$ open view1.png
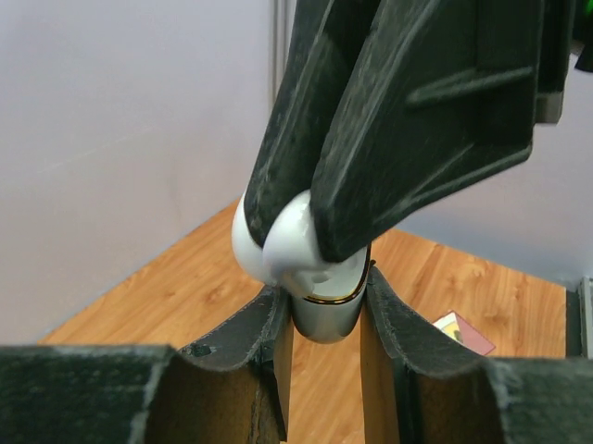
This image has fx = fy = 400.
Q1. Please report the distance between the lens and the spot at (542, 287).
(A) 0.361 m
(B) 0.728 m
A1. B

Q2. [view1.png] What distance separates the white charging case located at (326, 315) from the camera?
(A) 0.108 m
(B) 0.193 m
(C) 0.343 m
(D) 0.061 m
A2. A

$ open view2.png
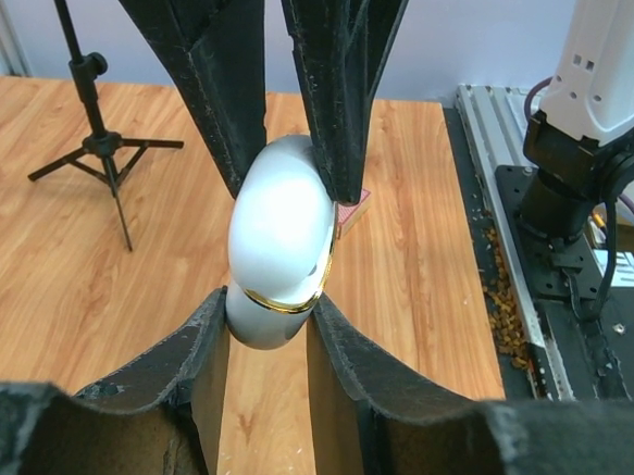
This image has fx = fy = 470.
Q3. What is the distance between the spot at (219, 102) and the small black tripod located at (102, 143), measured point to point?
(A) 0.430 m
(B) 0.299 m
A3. A

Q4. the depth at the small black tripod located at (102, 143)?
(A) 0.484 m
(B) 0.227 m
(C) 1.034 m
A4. A

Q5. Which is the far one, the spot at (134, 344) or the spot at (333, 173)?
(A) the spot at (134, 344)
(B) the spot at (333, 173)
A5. A

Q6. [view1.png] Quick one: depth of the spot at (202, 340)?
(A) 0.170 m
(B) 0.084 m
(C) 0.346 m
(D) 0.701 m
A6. B

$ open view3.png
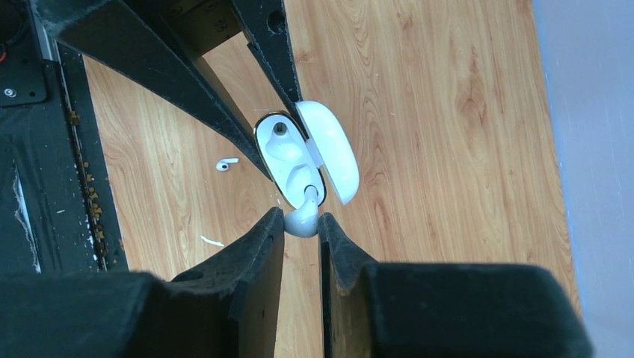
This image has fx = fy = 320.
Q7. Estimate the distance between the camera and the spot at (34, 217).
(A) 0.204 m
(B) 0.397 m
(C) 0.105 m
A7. B

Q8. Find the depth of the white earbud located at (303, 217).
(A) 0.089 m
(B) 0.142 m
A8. B

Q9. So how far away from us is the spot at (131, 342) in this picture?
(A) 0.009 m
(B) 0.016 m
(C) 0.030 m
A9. C

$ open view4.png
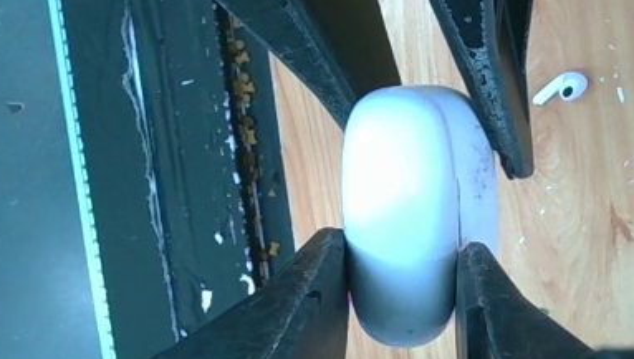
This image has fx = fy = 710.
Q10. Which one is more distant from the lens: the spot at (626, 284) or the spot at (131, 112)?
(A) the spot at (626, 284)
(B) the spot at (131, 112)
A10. B

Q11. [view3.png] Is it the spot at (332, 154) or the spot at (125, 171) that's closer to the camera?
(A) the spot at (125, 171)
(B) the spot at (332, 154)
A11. B

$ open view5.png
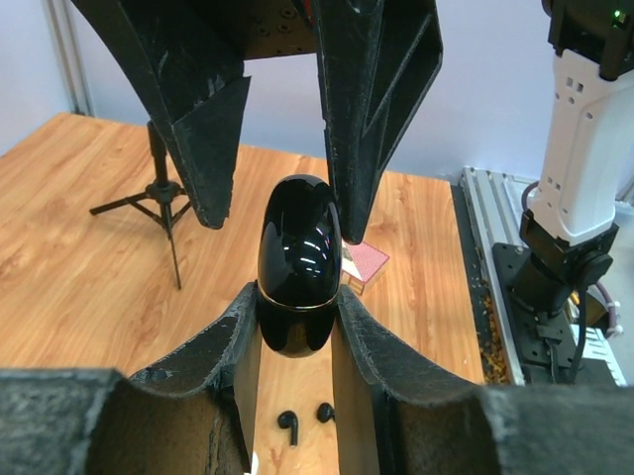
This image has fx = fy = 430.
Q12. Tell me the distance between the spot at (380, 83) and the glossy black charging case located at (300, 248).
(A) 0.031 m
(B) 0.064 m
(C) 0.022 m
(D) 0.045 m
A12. B

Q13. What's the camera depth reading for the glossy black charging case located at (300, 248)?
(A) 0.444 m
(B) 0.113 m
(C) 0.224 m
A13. B

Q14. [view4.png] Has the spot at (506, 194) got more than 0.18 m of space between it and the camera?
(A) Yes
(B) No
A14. A

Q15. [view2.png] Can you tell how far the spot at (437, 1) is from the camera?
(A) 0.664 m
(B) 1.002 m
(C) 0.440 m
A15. A

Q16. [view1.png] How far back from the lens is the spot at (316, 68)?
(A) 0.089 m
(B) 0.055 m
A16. A

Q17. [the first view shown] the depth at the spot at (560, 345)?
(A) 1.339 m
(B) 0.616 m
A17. B

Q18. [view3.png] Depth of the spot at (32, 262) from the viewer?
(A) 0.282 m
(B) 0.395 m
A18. B

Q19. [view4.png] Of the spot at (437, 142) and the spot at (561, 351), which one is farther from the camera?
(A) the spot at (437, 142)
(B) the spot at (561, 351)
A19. A

